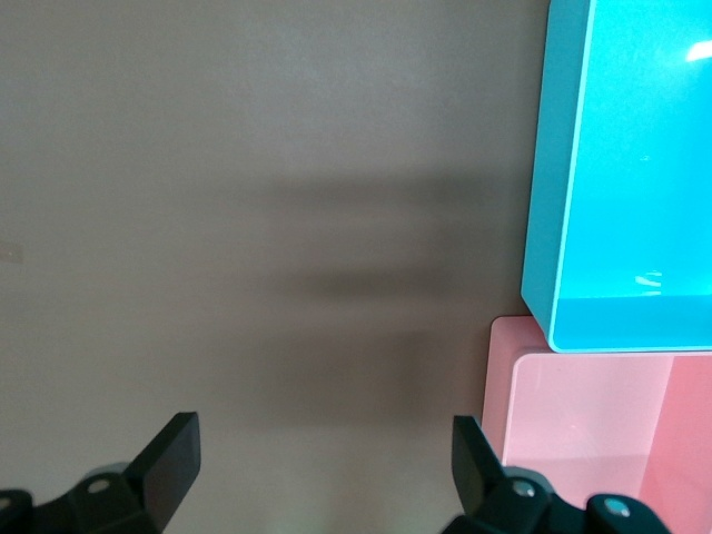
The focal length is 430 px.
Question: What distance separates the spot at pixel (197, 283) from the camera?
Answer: 18.6 inches

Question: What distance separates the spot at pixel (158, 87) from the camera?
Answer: 16.1 inches

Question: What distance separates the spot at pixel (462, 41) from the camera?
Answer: 15.6 inches

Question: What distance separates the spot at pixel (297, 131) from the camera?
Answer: 16.6 inches

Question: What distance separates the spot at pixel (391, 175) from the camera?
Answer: 17.2 inches

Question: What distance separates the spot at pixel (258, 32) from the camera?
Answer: 15.5 inches

